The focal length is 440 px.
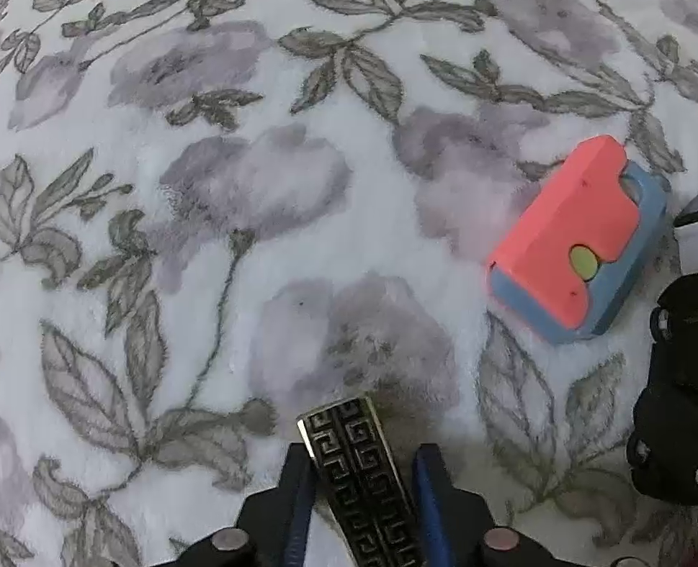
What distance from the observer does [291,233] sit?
0.465ft

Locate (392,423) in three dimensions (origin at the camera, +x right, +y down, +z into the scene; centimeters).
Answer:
(1.3, 4.1, 12.4)

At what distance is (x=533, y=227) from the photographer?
4.77 inches

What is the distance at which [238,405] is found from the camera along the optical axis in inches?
4.99

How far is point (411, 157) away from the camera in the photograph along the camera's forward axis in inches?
5.84

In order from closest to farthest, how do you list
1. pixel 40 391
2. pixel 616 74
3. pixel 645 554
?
pixel 645 554, pixel 40 391, pixel 616 74

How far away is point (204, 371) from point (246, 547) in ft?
0.23

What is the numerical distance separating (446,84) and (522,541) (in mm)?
155

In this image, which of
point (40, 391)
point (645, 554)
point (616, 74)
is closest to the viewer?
point (645, 554)

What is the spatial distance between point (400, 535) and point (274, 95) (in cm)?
15.6

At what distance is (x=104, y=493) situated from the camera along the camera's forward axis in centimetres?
11.9

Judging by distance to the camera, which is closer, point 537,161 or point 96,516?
point 96,516

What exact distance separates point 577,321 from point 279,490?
0.297 feet

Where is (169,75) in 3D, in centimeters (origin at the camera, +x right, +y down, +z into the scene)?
(-7.7, -9.2, 16.6)

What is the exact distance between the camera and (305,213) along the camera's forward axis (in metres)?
0.14

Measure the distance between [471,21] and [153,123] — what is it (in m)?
0.14

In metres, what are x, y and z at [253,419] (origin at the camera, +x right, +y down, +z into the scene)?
(-0.029, 0.040, 0.125)

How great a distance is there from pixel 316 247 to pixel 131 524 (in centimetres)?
11.0

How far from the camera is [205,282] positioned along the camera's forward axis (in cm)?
13.8

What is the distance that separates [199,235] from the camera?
0.469 feet

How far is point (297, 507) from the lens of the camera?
0.09 metres

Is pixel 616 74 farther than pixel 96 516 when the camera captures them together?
Yes

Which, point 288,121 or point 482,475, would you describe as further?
point 288,121
